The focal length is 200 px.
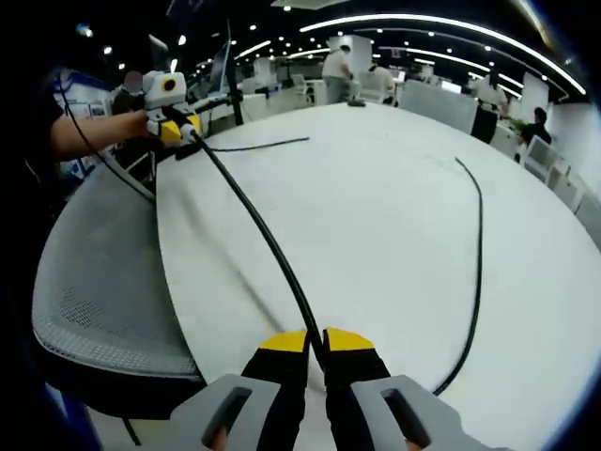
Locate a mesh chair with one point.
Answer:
(95, 311)

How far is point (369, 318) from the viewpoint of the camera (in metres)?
0.165

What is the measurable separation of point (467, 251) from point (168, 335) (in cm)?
38.3

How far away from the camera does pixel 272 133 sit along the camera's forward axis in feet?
1.692

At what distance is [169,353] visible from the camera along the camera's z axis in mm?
136

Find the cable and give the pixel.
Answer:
(266, 234)

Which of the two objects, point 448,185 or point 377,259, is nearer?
point 377,259

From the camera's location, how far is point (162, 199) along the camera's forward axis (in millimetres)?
333

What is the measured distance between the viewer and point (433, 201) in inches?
10.79

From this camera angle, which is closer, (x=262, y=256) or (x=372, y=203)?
(x=262, y=256)

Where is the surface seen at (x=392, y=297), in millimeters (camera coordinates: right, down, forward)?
(83, 63, 177)

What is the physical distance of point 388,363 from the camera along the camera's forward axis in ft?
0.437

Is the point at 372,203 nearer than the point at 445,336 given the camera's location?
No

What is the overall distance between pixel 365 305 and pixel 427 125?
0.791 metres

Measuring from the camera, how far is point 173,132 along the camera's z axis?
20.0 cm

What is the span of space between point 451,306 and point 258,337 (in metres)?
0.195

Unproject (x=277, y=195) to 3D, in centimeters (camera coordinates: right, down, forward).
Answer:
(-4.6, -5.8, 30.0)

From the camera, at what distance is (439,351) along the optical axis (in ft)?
0.424

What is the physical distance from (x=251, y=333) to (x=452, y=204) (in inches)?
13.56
